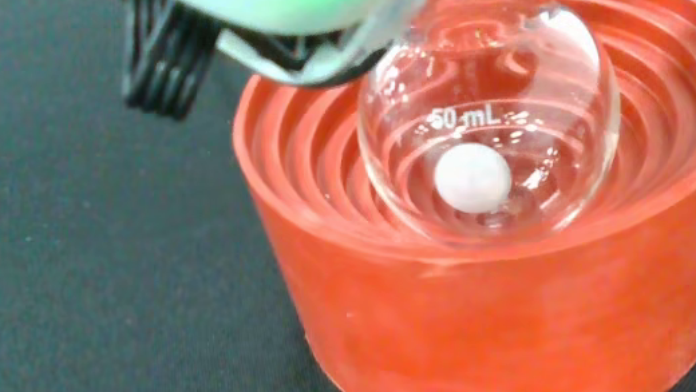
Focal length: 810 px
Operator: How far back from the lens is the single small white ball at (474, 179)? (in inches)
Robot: 5.6 inches
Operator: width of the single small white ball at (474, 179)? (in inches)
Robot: 0.5 inches
